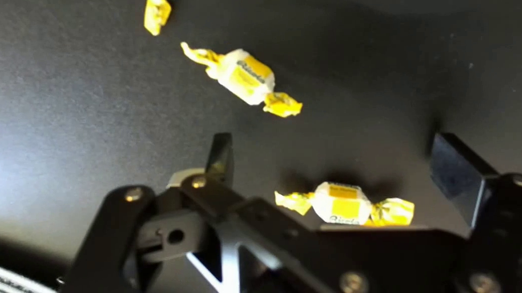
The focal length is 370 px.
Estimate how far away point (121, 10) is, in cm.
16.5
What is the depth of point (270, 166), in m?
0.183
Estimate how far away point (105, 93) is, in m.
0.183
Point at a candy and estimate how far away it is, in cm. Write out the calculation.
Pixel: (342, 206)
Edges: (275, 194), (413, 215)
Apparent span = √((413 - 275)² + (215 - 194)²) = 140 px
Actual span ≈ 6.4 cm
Distance = focal length · actual span / apparent span = 370 · 6.4 / 140 = 16.9 cm
